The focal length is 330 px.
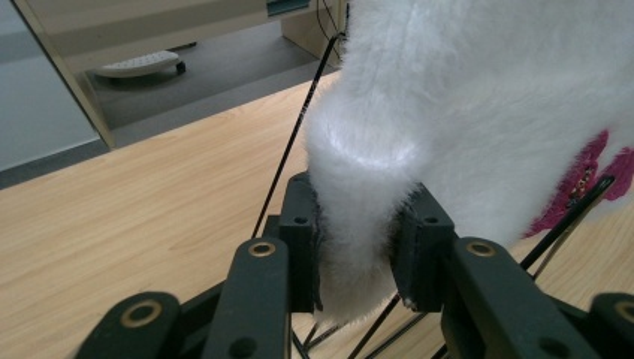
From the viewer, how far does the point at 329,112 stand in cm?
8.6

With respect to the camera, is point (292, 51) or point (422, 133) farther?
point (292, 51)

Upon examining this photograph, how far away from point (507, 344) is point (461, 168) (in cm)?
8.0

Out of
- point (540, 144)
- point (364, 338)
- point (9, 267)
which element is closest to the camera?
point (540, 144)

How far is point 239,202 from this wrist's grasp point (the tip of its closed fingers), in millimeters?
242

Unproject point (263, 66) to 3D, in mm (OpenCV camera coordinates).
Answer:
(-293, -620, 1774)

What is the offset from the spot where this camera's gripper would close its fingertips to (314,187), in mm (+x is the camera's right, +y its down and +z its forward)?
(-10, -5, -22)

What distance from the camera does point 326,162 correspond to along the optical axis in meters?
0.085

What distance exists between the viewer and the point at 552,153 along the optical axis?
133 millimetres

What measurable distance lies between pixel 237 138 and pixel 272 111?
72 millimetres

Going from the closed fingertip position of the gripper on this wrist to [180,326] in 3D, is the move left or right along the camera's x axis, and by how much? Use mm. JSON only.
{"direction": "left", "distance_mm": 35}

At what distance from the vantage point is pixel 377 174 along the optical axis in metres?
0.084

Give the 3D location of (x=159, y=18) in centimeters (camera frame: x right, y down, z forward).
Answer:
(-57.1, -58.2, 116.3)

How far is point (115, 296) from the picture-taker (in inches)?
10.59

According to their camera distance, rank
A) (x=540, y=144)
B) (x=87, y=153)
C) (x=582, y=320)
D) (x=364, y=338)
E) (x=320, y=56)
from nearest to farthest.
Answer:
(x=582, y=320), (x=540, y=144), (x=364, y=338), (x=87, y=153), (x=320, y=56)

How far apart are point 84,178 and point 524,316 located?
434 millimetres

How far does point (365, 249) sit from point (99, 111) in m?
1.584

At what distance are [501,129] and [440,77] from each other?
4.0cm

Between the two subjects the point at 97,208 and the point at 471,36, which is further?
the point at 97,208

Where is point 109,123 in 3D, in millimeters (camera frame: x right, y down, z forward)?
(-924, -251, 1436)

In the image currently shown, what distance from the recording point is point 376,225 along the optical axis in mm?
90

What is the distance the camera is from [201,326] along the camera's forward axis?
6.6 cm

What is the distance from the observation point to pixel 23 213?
0.332m

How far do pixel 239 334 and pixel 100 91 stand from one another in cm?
196.1

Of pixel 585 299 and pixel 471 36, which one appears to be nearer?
pixel 471 36

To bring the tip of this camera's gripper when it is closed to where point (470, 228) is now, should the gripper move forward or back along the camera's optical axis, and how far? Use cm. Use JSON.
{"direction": "forward", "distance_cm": 3.2}

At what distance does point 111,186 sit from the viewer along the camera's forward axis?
35.7cm
